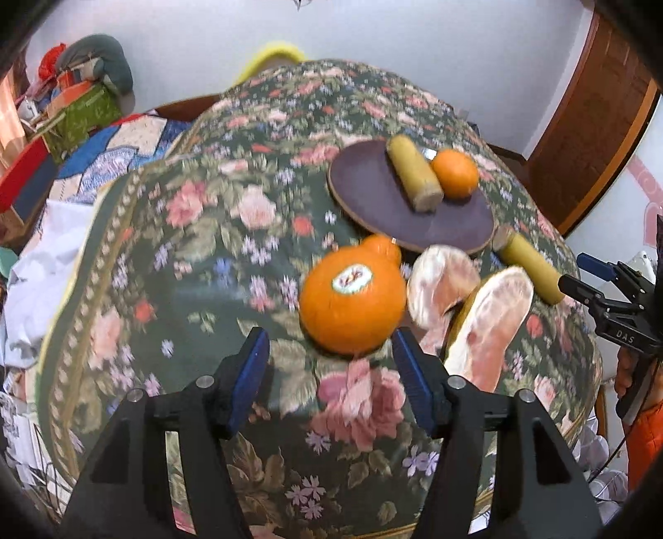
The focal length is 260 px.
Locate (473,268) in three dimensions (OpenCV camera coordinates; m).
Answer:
(0.114, 0.001, 0.182)

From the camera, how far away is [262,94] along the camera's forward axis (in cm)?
45.3

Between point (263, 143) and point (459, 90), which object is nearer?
point (263, 143)

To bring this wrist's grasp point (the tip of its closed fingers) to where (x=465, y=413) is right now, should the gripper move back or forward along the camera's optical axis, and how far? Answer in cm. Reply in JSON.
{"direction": "back", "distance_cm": 7.5}

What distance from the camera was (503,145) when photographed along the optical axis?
1.661 m

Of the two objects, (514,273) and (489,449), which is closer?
(489,449)

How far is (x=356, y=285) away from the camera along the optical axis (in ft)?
0.425

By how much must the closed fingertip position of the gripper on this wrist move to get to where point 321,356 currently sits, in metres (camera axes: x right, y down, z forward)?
(-0.007, 0.023, 0.027)

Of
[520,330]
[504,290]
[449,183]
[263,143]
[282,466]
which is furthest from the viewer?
[263,143]

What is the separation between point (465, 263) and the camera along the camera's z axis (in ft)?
0.600

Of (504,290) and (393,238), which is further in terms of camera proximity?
(393,238)

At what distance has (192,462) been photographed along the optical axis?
0.140ft

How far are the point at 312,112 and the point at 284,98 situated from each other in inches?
4.23

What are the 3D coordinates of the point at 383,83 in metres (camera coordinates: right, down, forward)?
(0.121, -0.436, 0.483)

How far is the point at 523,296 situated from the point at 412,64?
1.575m

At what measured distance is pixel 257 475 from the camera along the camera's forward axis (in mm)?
104

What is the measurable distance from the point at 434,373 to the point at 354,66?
2.205 ft

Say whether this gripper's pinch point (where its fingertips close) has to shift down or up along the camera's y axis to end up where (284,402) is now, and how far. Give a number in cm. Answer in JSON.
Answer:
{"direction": "down", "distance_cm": 4.4}

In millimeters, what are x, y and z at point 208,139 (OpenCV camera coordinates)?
(-217, -224, 367)

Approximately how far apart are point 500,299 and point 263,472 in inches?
7.61

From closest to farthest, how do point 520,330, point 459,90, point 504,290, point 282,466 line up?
point 282,466 → point 504,290 → point 520,330 → point 459,90

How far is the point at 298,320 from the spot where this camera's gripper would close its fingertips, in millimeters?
45

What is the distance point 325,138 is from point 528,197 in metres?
0.364

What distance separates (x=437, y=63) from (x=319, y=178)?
155.9 centimetres

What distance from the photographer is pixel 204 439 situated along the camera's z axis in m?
0.051

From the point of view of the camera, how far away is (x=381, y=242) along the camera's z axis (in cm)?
19.0

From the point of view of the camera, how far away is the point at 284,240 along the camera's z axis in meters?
0.206
